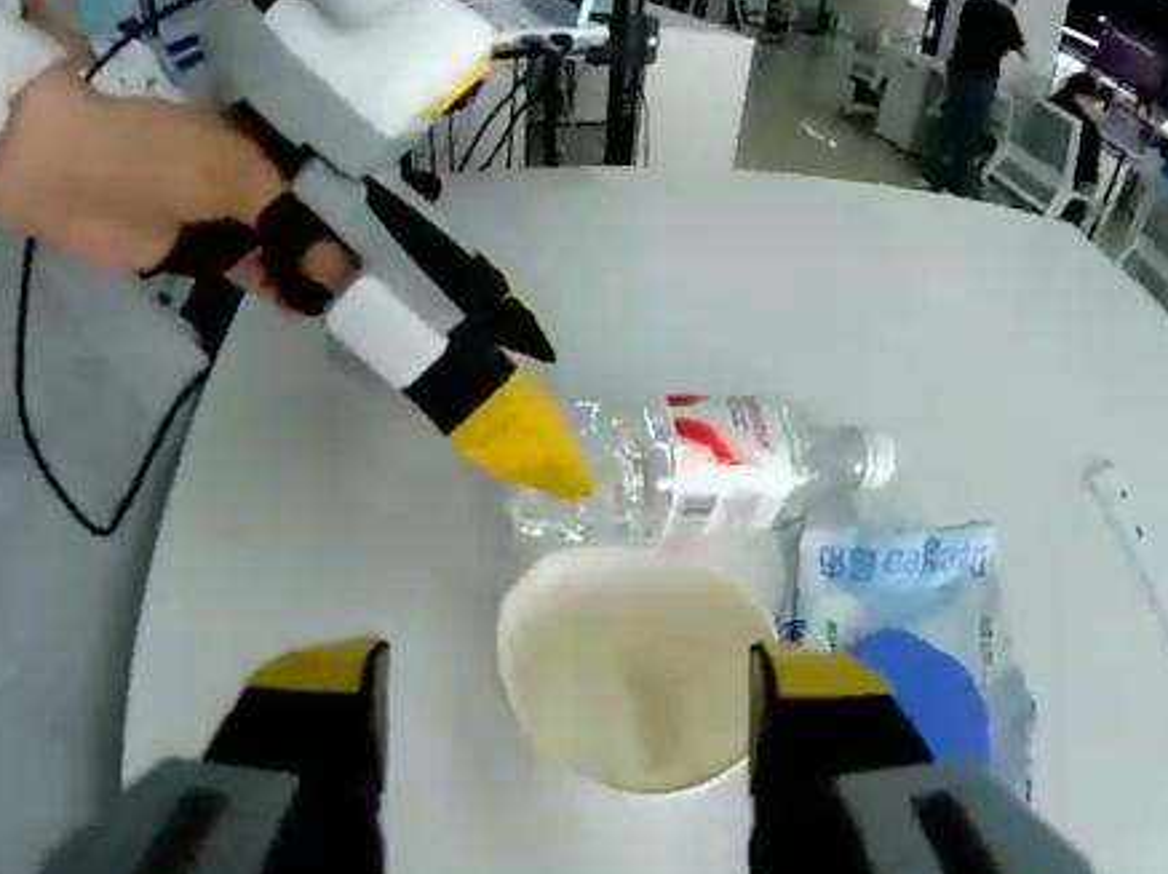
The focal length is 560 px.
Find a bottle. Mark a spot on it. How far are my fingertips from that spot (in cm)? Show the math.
Where the fingertips would meet: at (607, 632), depth ~ 12.8 cm
Bottle: at (688, 463), depth ~ 20.6 cm
Ahead = object depth - fingertip depth = 20.6 - 12.8 = 7.8 cm
Right of the fingertips ~ 3.7 cm
Down from the fingertips ~ -3.3 cm
Distance = sqrt(ahead**2 + right**2 + down**2) = sqrt(7.8**2 + 3.7**2 + (-3.3)**2) = 9.2 cm
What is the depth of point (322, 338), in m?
0.336
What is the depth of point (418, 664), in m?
0.197
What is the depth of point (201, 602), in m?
0.205
